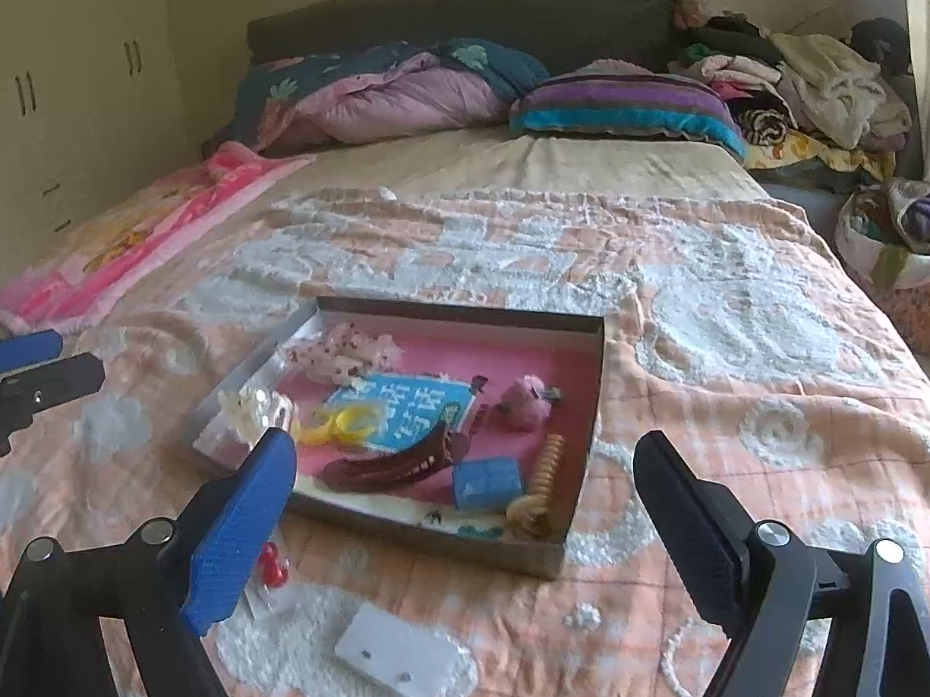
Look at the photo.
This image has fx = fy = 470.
<question>I'd like to know the width of the small blue box. (Unit: cm)</question>
<answer>4.2</answer>
<question>Hey, which is nearer the camera, the bedspread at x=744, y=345 or the small blue box?</question>
<answer>small blue box</answer>
